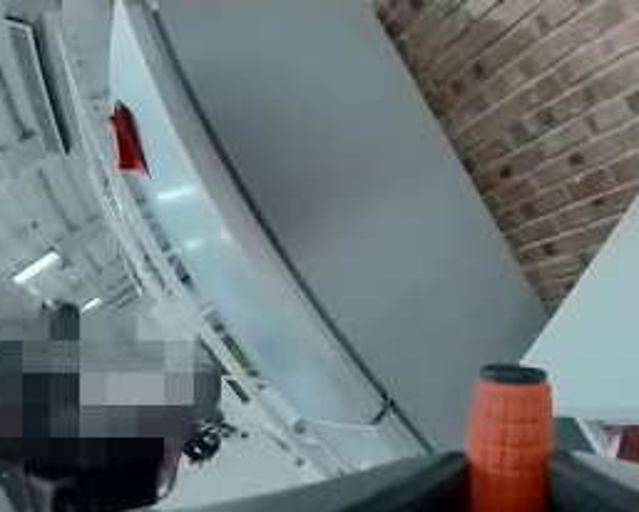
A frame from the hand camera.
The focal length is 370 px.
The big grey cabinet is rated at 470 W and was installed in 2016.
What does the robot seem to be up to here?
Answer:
Unclear, perhaps working near a fridge-like cabinet
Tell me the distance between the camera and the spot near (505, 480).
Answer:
83 millimeters.
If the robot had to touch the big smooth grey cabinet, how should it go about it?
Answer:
Approach it slowly and touch it gently so its smooth surface isn't scratched or dented.
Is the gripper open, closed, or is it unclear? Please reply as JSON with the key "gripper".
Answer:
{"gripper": "unclear"}
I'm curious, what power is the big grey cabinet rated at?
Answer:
The big grey cabinet is rated at 470 W.
